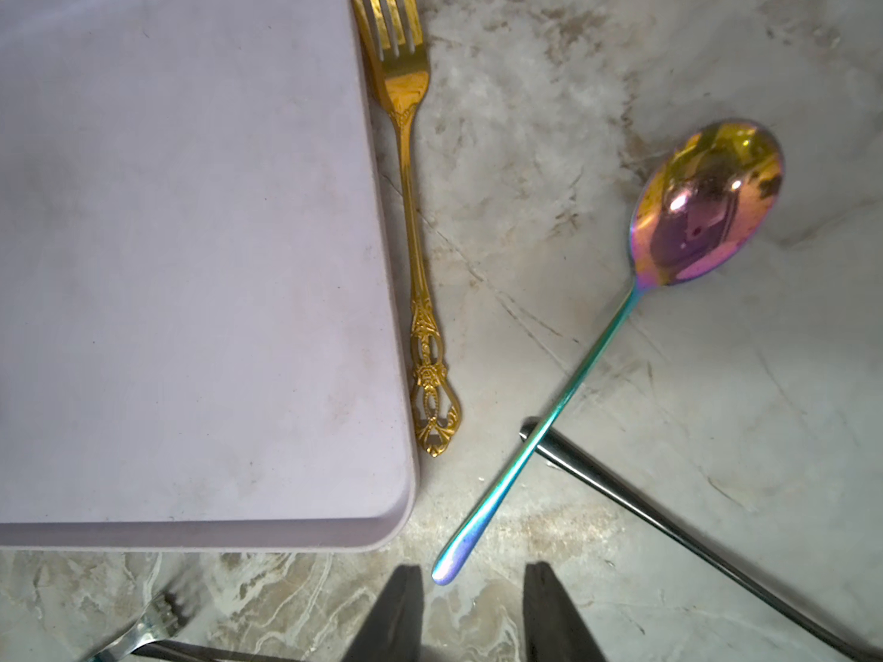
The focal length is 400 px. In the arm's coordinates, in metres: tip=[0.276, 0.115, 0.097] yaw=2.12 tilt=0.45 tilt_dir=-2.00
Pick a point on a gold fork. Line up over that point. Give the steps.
Gold fork: pixel (415, 247)
Where the gripper would land: (526, 464)
Gap right in the picture: about -0.047 m
Gap up in the picture: about 0.086 m
Picture right, in the arm's axes = (cos(yaw), sin(yaw)) = (cos(2.12), sin(2.12)) = (-0.522, 0.853)
Picture up, in the arm's axes = (-sin(yaw), cos(yaw)) = (-0.853, -0.522)
Move = gap right * picture right + gap up * picture up = -0.047 * (-0.522, 0.853) + 0.086 * (-0.853, -0.522) = (-0.049, -0.085) m
Goal = tip + move = (0.276, 0.115) + (-0.049, -0.085) = (0.227, 0.030) m
Distance to move = sqrt((-0.049)^2 + (-0.085)^2) = 0.098 m
Lined up to begin with (within 0.02 m)? 0.098 >= 0.02, so no
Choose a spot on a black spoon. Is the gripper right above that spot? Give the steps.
Black spoon: pixel (716, 557)
Where the gripper would land: (526, 464)
Gap right in the picture: about 0.076 m
Gap up in the picture: about -0.030 m
Picture right, in the arm's axes = (cos(yaw), sin(yaw)) = (cos(2.12), sin(2.12)) = (-0.522, 0.853)
Picture up, in the arm's axes = (-sin(yaw), cos(yaw)) = (-0.853, -0.522)
Move = gap right * picture right + gap up * picture up = 0.076 * (-0.522, 0.853) + (-0.030) * (-0.853, -0.522) = (-0.014, 0.080) m
Goal = tip + move = (0.276, 0.115) + (-0.014, 0.080) = (0.262, 0.195) m
Distance to move = sqrt((-0.014)^2 + 0.080^2) = 0.081 m
Lined up (within 0.02 m)? 0.081 >= 0.02, so no
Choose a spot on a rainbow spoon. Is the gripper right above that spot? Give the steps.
Rainbow spoon: pixel (708, 206)
Where the gripper would land: (526, 464)
Gap right in the picture: about 0.061 m
Gap up in the picture: about 0.092 m
Picture right, in the arm's axes = (cos(yaw), sin(yaw)) = (cos(2.12), sin(2.12)) = (-0.522, 0.853)
Picture up, in the arm's axes = (-sin(yaw), cos(yaw)) = (-0.853, -0.522)
Move = gap right * picture right + gap up * picture up = 0.061 * (-0.522, 0.853) + 0.092 * (-0.853, -0.522) = (-0.110, 0.004) m
Goal = tip + move = (0.276, 0.115) + (-0.110, 0.004) = (0.166, 0.119) m
Distance to move = sqrt((-0.110)^2 + 0.004^2) = 0.110 m
Lined up (within 0.02 m)? 0.110 >= 0.02, so no
